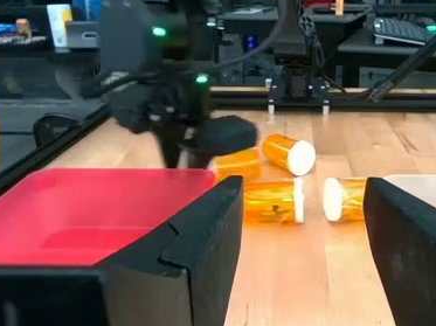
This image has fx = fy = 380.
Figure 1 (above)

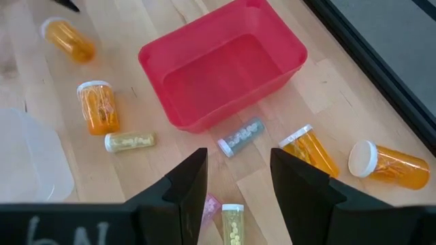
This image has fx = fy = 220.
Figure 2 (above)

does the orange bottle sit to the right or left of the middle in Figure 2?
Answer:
left
